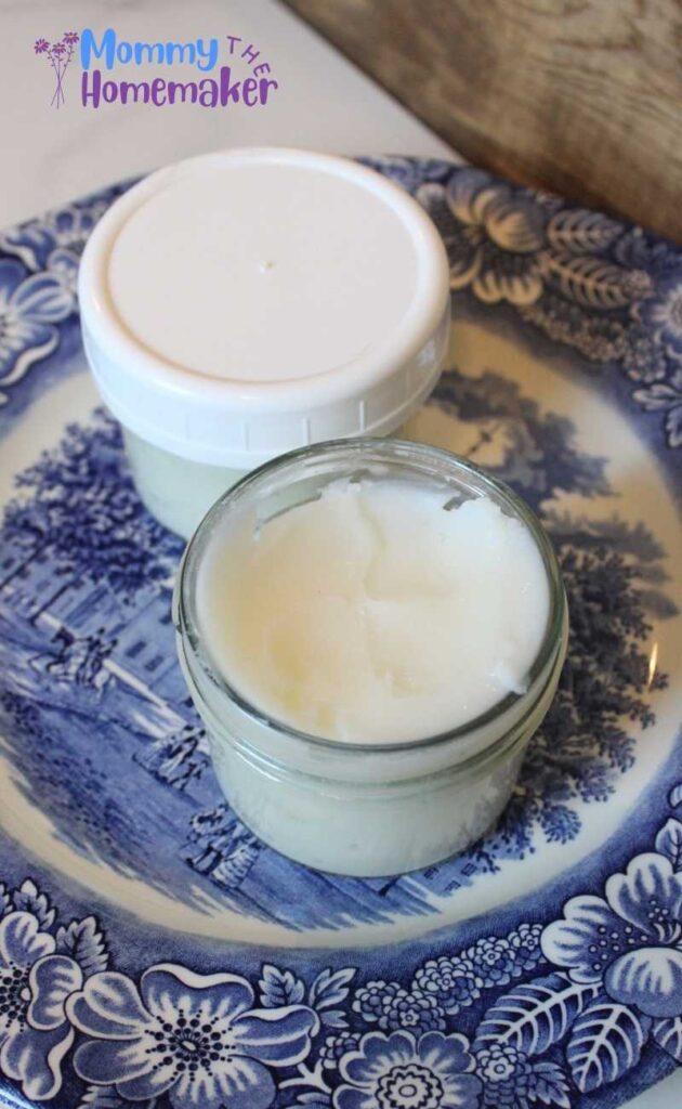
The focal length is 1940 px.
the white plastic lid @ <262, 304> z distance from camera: 15.3 in.
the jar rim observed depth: 14.5 in.
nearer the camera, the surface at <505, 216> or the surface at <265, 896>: The surface at <265, 896>.
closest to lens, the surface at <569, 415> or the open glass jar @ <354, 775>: The open glass jar @ <354, 775>.
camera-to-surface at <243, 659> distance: 13.4 in.
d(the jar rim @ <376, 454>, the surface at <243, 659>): 2.1 in.
